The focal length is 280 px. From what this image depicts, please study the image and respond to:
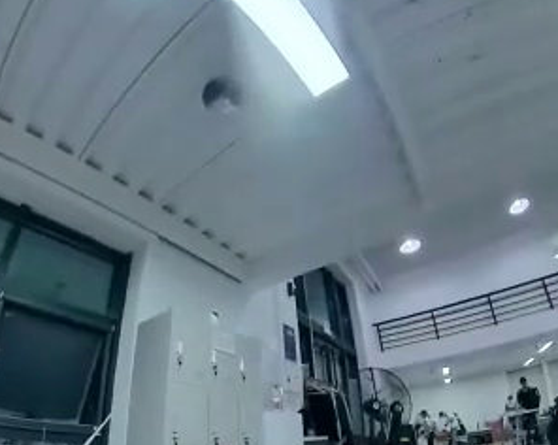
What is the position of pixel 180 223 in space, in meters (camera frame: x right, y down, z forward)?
(-1.065, -0.025, 3.081)

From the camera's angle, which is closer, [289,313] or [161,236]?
[161,236]

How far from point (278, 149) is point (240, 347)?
1762 mm

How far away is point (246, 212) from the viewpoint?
3.16 m

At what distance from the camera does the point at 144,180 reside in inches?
103.78

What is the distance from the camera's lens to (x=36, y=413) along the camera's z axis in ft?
4.55

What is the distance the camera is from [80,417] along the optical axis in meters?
1.66

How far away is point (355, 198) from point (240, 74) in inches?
66.69

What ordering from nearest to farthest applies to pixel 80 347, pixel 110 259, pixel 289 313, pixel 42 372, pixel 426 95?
pixel 42 372 < pixel 80 347 < pixel 426 95 < pixel 110 259 < pixel 289 313

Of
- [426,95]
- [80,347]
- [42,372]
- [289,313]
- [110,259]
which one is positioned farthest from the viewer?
[289,313]

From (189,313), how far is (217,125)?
152.5cm

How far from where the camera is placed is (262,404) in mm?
2212

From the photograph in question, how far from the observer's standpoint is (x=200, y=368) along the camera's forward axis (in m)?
1.84

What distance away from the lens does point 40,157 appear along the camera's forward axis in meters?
2.00

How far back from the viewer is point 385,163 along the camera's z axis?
9.279 ft

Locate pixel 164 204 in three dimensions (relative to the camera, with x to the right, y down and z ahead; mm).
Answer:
(-1161, -230, 2910)

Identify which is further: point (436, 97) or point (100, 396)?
point (436, 97)

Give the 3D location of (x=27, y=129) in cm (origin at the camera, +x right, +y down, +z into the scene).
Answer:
(-200.3, -96.7, 193.7)

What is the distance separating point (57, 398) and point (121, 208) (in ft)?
6.12

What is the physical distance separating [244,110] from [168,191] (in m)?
1.09

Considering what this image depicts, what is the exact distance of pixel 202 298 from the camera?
3.03 meters

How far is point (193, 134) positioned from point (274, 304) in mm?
2821

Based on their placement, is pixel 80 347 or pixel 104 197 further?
pixel 104 197
